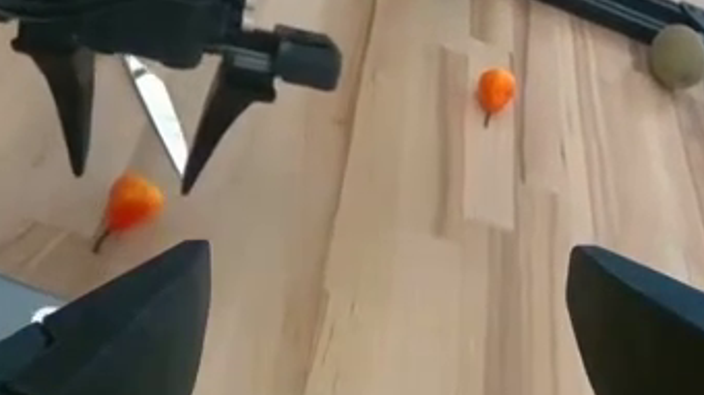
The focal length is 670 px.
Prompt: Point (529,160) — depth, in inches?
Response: 21.8 in

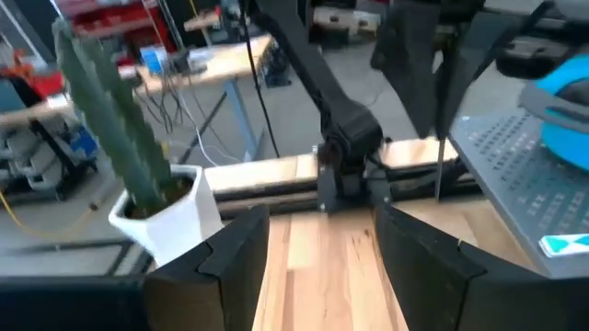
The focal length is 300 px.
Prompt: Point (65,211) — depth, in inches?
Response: 92.8 in

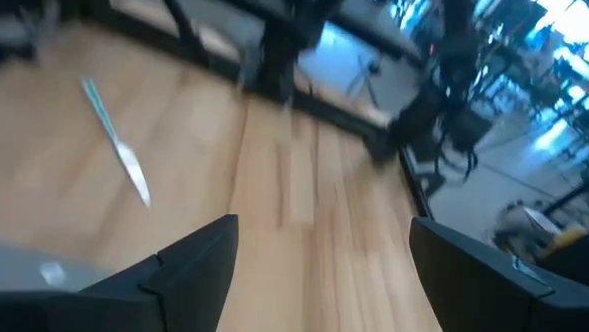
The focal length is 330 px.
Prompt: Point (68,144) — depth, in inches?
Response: 16.1 in

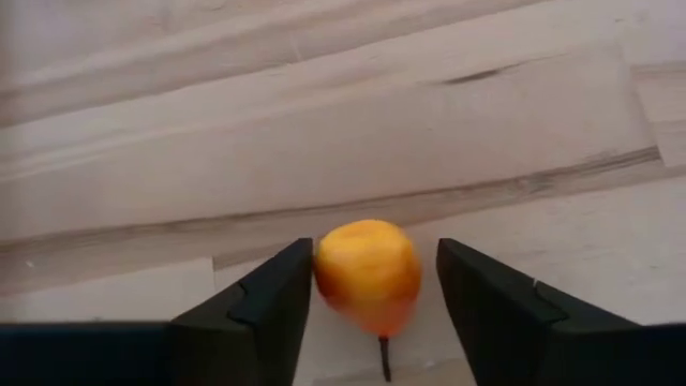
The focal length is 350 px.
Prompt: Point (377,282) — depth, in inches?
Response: 3.8 in

